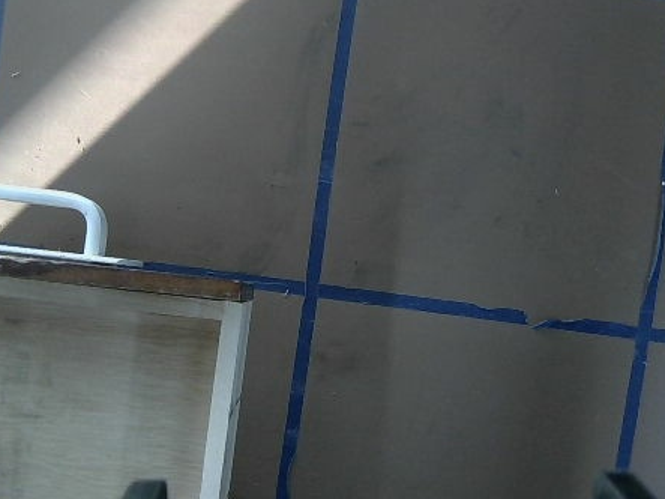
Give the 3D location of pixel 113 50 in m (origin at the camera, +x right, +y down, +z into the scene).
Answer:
(-0.153, -0.139, 0.480)

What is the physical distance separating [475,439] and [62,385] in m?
0.282

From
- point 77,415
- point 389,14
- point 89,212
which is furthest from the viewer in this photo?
point 389,14

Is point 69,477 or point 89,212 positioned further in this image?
point 69,477

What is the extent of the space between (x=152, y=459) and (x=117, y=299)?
95mm

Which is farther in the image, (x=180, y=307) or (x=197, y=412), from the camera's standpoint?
(x=197, y=412)

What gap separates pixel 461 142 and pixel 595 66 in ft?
0.351

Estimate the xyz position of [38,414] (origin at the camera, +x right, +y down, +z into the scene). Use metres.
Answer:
(-0.159, 0.089, 0.377)

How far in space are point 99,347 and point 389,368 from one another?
206mm

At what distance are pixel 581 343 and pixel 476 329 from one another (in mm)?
75

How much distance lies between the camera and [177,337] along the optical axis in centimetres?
37.7

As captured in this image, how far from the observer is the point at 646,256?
0.490 meters

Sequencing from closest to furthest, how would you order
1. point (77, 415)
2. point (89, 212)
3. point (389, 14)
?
point (89, 212)
point (77, 415)
point (389, 14)

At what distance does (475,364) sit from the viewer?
495 millimetres

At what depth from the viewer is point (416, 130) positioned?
484 mm

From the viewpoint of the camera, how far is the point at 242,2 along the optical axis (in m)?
0.478

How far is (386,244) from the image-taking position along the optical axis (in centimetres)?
48.9

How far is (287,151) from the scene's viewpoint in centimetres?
48.5

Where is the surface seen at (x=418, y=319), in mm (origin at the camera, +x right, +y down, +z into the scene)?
(60, 49, 492)

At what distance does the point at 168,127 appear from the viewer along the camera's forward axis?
19.02 inches

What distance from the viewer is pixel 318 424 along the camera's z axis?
0.497m

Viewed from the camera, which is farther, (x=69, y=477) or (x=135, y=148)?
(x=135, y=148)

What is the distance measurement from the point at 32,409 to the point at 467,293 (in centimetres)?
28.7
